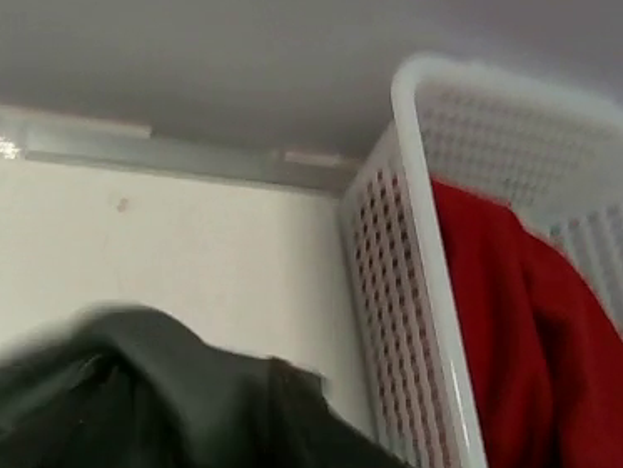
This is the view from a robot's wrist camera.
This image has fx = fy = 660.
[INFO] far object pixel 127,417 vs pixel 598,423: Pixel 598,423.
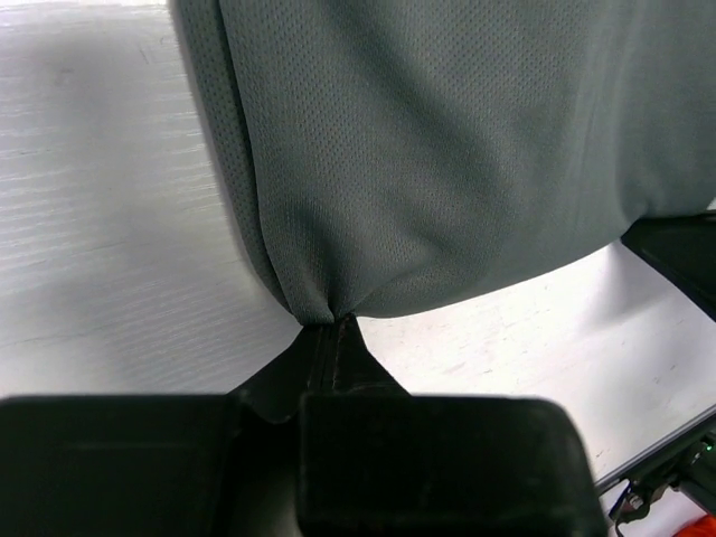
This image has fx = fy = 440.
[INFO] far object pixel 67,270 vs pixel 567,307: Pixel 567,307.
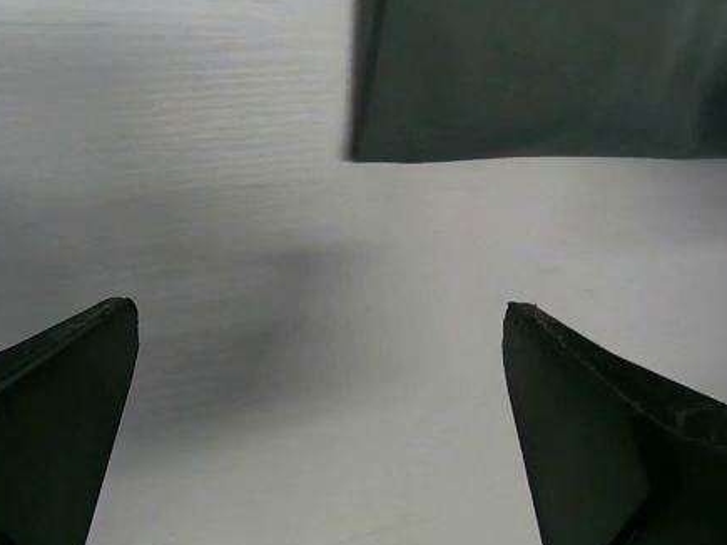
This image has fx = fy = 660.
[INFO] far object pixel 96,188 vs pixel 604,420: Pixel 96,188.
